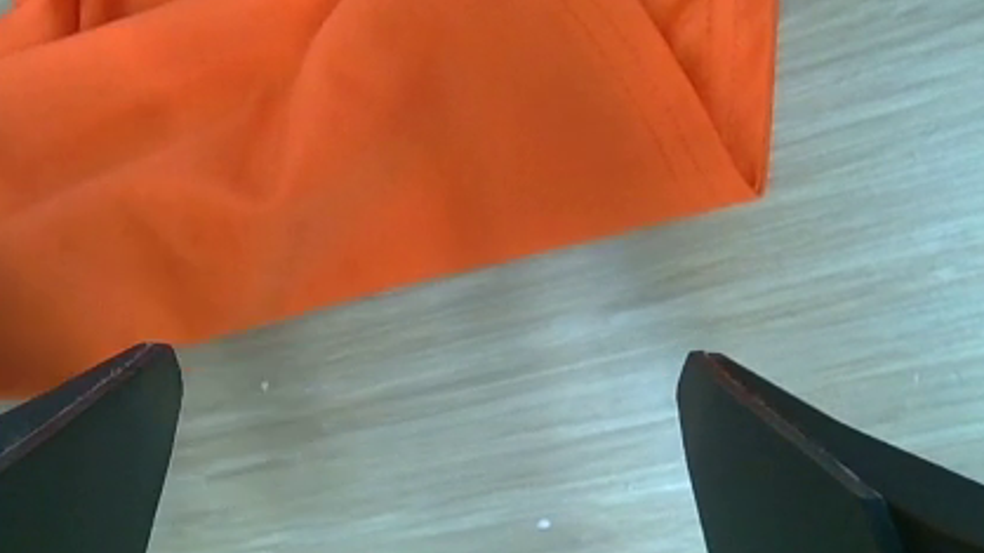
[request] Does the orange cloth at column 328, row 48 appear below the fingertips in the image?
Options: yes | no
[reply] no
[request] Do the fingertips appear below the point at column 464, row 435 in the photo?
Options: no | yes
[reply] no
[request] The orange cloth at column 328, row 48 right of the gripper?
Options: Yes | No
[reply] No
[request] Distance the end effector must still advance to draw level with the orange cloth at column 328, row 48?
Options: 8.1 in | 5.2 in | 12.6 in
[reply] 5.2 in
